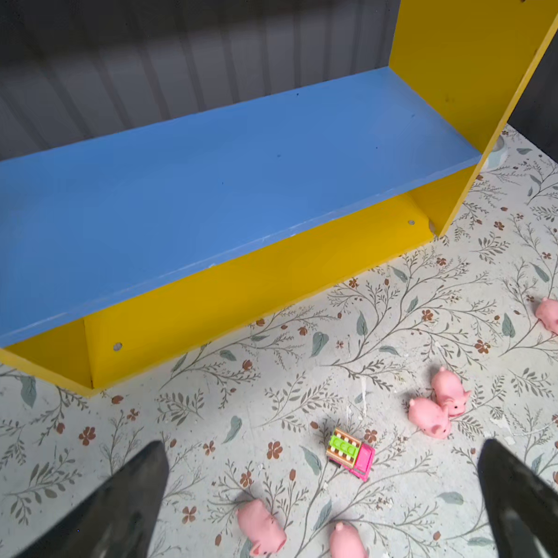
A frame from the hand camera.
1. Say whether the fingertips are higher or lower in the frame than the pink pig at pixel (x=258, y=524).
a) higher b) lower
a) higher
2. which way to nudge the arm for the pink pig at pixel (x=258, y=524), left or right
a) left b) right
a) left
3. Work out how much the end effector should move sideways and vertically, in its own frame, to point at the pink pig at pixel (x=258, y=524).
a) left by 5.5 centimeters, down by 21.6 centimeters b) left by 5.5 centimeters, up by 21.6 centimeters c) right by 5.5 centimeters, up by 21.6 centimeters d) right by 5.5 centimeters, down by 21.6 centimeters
a) left by 5.5 centimeters, down by 21.6 centimeters
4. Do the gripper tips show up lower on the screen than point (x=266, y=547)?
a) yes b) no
b) no
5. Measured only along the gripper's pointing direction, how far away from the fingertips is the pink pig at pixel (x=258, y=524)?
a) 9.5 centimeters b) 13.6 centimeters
a) 9.5 centimeters
